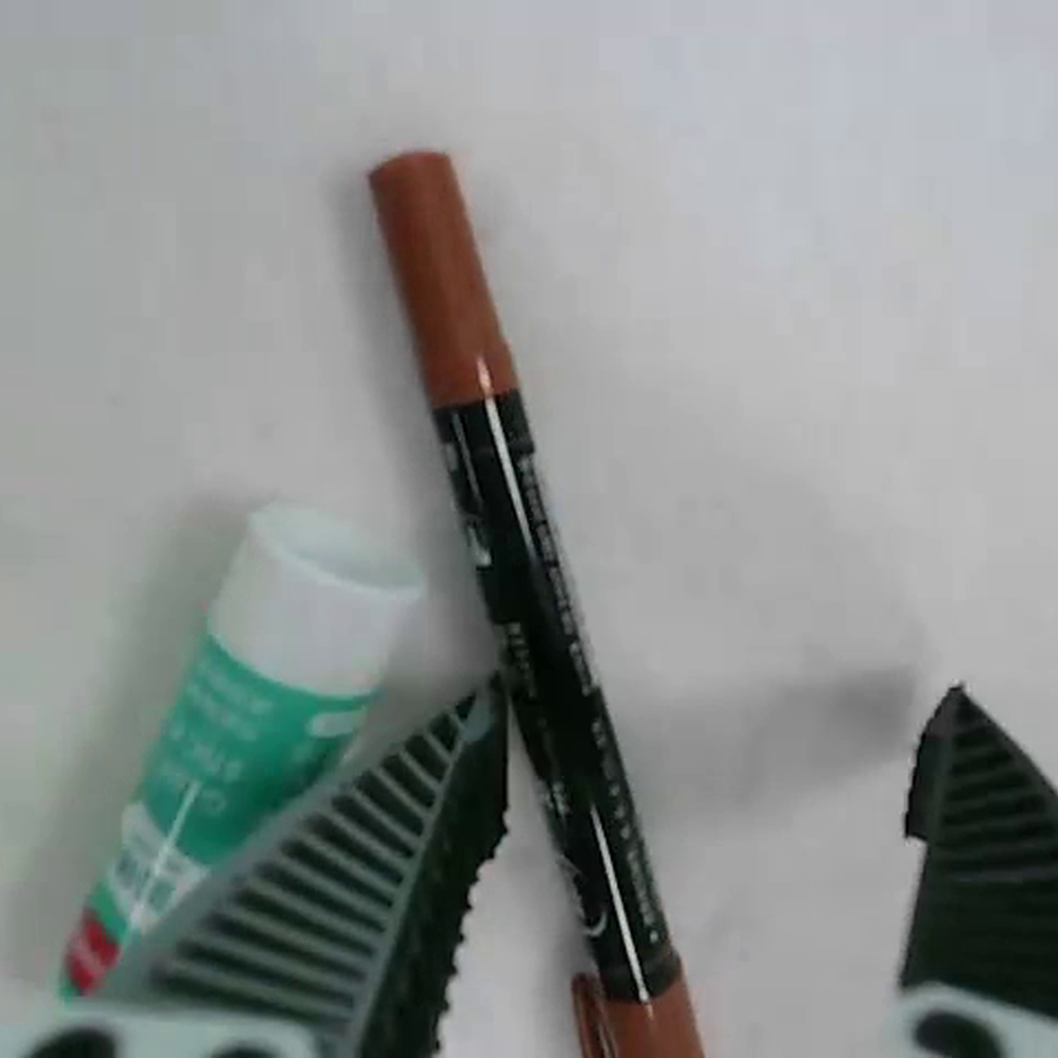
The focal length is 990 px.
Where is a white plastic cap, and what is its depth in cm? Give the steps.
Location: (311, 607)
Edges: (232, 565), (396, 643)
Size in pixels = √((396 − 232)² + (643 − 565)²) = 182 px
Real size ≈ 2.1 cm
Depth = focal length × real size ÷ size in pixels = 990 × 2.1 ÷ 182 = 11.4 cm
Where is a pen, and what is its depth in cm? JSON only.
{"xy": [635, 1012], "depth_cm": 13.7}
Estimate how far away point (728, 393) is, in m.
0.127
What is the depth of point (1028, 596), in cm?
13.3
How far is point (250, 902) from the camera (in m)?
0.089
